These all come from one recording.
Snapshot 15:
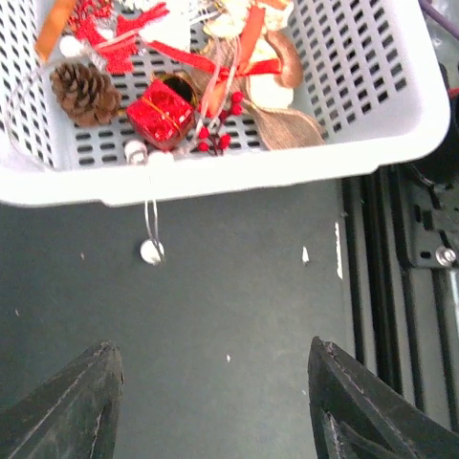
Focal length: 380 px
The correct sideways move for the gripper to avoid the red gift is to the right.
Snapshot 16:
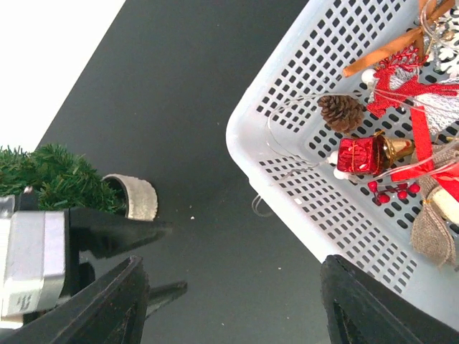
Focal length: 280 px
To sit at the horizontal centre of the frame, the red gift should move left.
